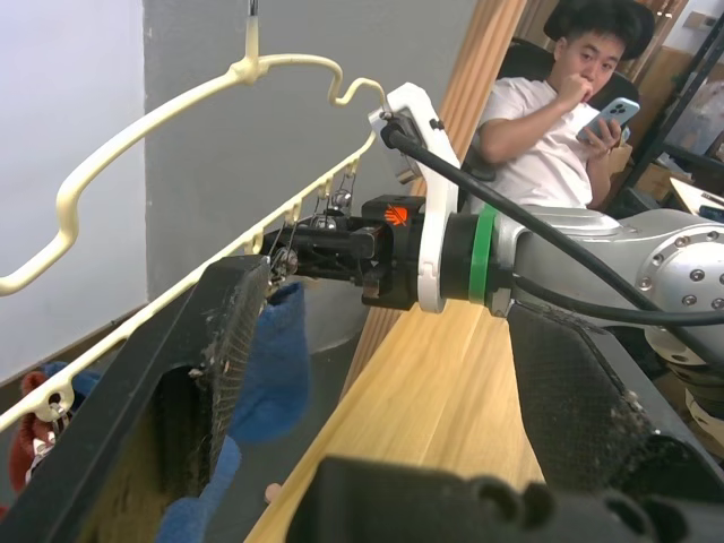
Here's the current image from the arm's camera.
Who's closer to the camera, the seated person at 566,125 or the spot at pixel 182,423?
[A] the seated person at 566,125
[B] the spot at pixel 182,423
[B]
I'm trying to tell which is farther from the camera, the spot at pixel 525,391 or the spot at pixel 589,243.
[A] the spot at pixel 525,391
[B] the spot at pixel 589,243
[B]
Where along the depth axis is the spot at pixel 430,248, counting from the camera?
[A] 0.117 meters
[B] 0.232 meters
[B]
